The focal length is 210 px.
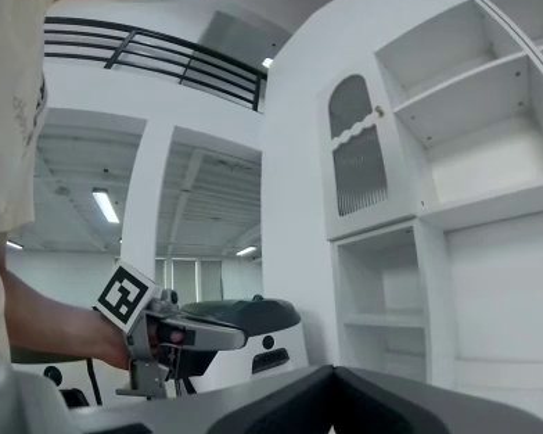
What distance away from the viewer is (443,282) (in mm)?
419

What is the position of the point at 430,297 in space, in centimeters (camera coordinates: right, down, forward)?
(34.8, 17.1, 34.9)

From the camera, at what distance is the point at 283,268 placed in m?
1.390

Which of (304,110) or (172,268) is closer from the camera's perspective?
(304,110)

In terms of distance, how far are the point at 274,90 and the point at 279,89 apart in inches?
4.47

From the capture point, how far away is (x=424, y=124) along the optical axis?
1.724 ft

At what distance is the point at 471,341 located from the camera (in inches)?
13.98

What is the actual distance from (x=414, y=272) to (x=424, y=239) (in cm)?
27.3

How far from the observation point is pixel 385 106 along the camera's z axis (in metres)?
0.531

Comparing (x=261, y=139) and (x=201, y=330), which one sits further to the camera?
(x=261, y=139)

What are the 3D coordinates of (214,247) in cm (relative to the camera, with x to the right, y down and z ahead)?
(-163.2, 81.6, 600.3)

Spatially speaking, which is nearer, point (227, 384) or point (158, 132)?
point (227, 384)

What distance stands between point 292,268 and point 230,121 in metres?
1.480

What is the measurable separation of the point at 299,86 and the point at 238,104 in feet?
2.323

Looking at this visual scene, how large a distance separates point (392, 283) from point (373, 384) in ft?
2.483

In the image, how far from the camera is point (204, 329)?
0.248m

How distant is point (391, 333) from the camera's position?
61.3cm

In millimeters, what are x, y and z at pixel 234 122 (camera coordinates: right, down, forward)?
(-364, -876, 1994)

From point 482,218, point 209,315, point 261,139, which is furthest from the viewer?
point 261,139

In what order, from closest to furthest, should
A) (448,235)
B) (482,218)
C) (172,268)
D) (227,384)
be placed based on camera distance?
(482,218), (448,235), (227,384), (172,268)

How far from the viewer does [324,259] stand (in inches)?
40.41

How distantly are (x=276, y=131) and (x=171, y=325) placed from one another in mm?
1822

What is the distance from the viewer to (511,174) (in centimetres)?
35.7
